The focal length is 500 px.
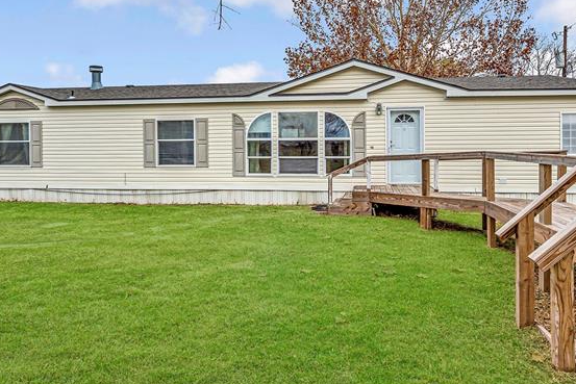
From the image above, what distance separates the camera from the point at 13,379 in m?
3.27

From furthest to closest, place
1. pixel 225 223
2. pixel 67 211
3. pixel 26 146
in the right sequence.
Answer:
1. pixel 26 146
2. pixel 67 211
3. pixel 225 223

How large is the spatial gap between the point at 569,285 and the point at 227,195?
34.0ft

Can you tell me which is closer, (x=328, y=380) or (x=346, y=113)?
(x=328, y=380)

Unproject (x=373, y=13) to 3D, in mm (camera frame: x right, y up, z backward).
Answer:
(3608, 7552, -20174)

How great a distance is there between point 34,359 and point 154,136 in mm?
10243

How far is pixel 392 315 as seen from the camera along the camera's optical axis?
4217 mm

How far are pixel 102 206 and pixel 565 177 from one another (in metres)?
11.4

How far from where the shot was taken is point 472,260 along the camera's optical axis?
620 cm

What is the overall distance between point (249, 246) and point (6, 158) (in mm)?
10125

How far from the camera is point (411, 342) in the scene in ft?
12.0

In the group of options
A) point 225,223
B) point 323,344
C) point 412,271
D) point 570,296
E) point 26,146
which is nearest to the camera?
point 570,296

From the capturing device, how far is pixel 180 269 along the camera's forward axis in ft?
19.7

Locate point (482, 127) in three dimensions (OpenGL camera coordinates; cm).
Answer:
(463, 154, -1149)

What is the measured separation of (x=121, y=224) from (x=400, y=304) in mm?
6695

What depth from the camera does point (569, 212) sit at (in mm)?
5746

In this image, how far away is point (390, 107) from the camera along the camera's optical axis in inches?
465

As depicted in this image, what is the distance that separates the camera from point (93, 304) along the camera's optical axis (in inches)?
186

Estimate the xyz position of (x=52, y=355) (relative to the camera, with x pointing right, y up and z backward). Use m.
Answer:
(-1.59, -1.09, -3.61)

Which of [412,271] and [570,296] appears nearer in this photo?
[570,296]

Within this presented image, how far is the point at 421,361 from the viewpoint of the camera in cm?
333

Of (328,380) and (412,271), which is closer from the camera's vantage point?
(328,380)

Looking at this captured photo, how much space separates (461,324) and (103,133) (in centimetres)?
1175
